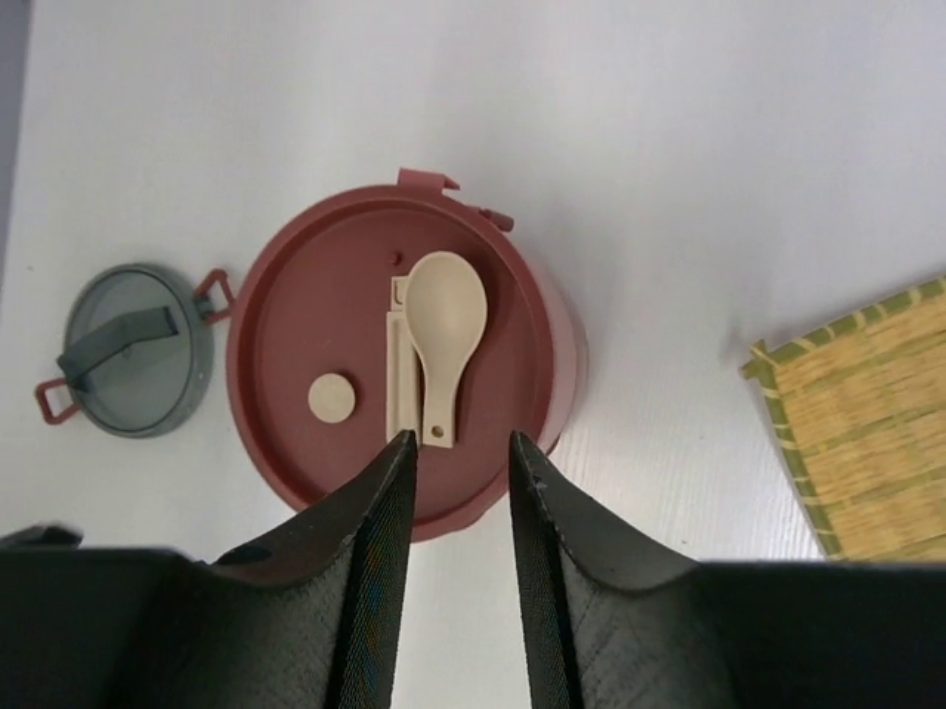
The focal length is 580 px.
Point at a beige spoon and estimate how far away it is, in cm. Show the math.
Location: (445, 299)
Endpoints: (445, 251), (445, 446)
Span in pixels = 446 - 251 = 195 px
True span ~ 7.6 cm
Depth = focal length * true span / span in pixels = 580 * 7.6 / 195 = 22.6 cm
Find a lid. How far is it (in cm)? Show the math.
Location: (136, 361)
Endpoints: (115, 434), (161, 267)
Span in pixels = sqrt((161 - 115)**2 + (434 - 267)**2) = 173 px
True span ~ 14.3 cm
Depth = focal length * true span / span in pixels = 580 * 14.3 / 173 = 47.9 cm
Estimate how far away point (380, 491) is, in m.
0.10
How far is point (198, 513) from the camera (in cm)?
46.3
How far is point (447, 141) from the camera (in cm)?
40.0
